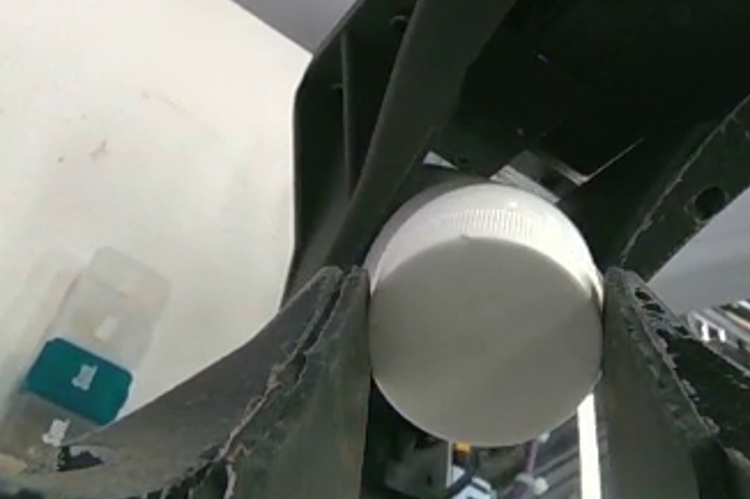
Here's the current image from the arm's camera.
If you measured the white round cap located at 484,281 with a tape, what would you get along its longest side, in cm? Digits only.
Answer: 4.3
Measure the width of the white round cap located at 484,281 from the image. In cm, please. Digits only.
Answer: 3.0
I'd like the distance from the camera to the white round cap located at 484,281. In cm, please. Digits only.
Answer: 14.1
